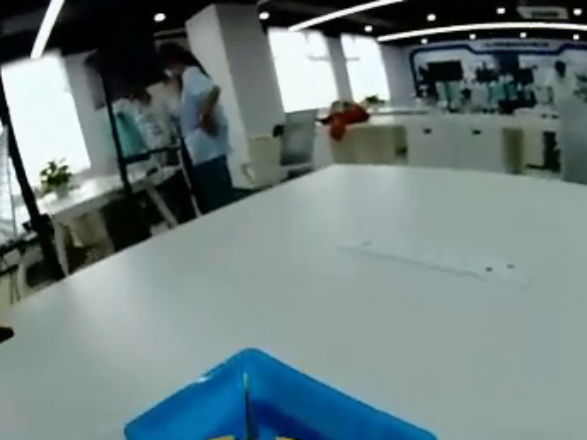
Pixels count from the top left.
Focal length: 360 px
(1) In terms of distance to the camera, which is greater: the container at 331,425 or point 45,63?
Solution: Point 45,63.
(2) From where this photo was taken, how far away is point 98,232? Roughly is fine.
Solution: 2.6 metres.
(3) Tell me how far into the scene point 524,289 sits, measured from the camera. Roughly is fine.
Solution: 0.4 metres.
(4) Who's closer to the camera, point 77,149 or point 191,137?
Solution: Point 191,137.
(5) Depth estimate for point 290,116, please. Roughly is fine.
Solution: 2.3 metres.
(6) From point 67,309, how far is the container at 331,425? Roughly is fine.
Solution: 0.5 metres.
